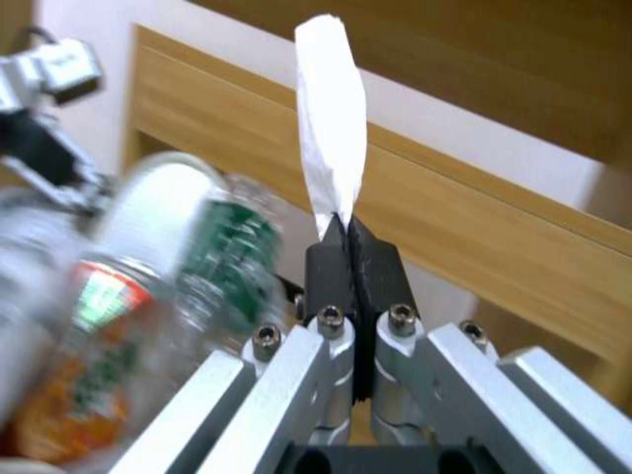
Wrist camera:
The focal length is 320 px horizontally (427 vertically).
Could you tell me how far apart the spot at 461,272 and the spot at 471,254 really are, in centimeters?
1.7cm
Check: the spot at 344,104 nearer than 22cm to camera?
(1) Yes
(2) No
(1) Yes
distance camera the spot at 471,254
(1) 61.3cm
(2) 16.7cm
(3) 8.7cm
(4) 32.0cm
(4) 32.0cm
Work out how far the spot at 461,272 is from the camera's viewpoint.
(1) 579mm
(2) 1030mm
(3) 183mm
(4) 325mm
(4) 325mm
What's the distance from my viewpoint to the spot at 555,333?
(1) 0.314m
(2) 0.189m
(1) 0.314m
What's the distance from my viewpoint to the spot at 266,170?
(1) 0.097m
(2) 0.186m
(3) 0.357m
(3) 0.357m
